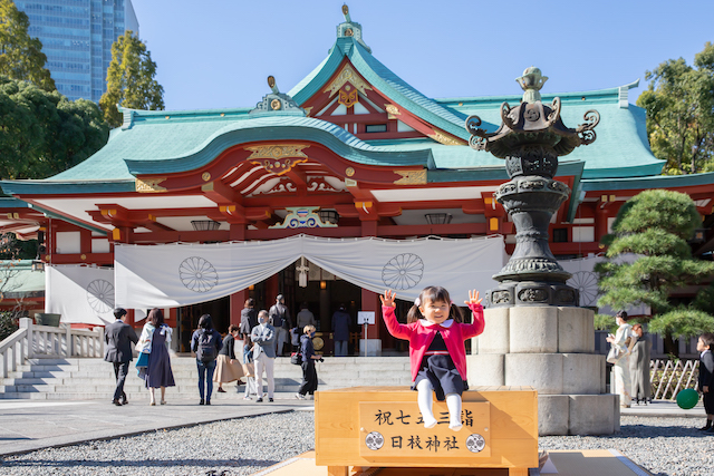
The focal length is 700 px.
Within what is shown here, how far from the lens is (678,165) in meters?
25.6

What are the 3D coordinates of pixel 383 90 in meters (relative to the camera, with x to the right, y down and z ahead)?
(0.60, -3.35, 15.88)

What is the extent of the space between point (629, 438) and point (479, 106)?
1292 centimetres

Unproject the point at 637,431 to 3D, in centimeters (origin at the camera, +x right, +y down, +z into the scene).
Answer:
(304, 210, 757)

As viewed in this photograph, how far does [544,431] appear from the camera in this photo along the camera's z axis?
6902 millimetres

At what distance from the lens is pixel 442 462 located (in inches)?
147

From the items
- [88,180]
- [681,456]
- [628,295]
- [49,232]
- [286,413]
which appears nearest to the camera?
[681,456]

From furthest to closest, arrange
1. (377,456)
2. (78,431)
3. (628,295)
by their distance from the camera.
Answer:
(628,295) > (78,431) > (377,456)

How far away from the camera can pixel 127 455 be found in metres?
5.82

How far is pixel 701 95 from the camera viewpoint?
2438 cm

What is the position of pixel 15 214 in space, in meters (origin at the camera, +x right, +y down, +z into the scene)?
(-8.43, -0.58, 17.22)

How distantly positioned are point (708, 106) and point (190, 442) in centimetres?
2350

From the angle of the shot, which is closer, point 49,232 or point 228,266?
point 228,266

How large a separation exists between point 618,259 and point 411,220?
4.96 metres

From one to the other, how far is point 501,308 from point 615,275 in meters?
6.10

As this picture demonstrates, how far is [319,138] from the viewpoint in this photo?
1327 cm

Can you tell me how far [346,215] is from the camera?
14.8 m

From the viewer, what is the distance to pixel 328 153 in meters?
13.4

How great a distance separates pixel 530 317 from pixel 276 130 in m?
7.47

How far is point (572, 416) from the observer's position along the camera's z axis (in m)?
6.93

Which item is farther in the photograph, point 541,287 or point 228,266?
point 228,266

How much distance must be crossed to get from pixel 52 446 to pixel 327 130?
842cm
